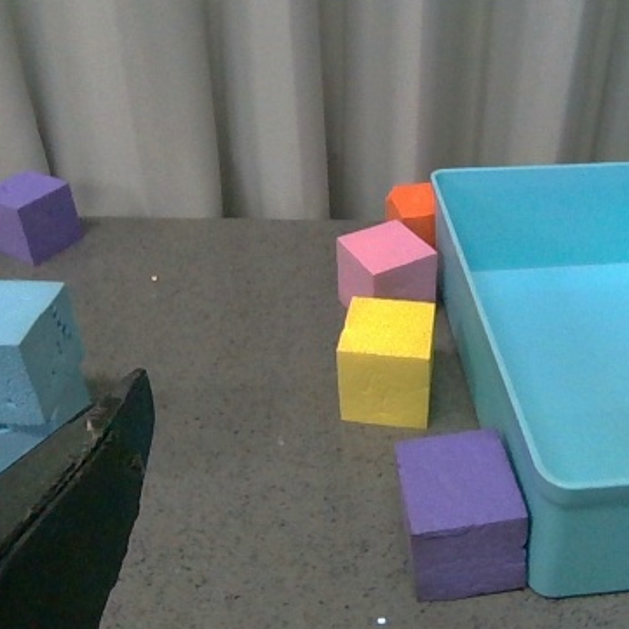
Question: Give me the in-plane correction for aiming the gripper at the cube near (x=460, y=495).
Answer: Correction is 39 millimetres to the right and 219 millimetres down.

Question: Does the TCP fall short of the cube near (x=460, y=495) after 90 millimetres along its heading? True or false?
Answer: true

